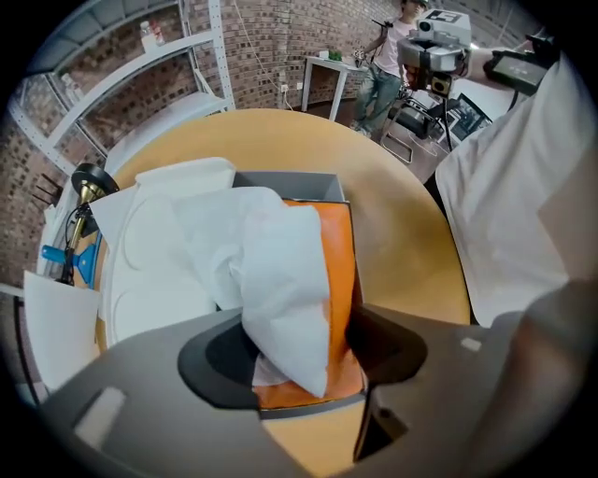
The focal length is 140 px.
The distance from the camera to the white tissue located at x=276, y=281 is 6.2 cm.
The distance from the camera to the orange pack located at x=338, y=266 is 7.6 cm.
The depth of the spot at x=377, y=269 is 18.0 cm.
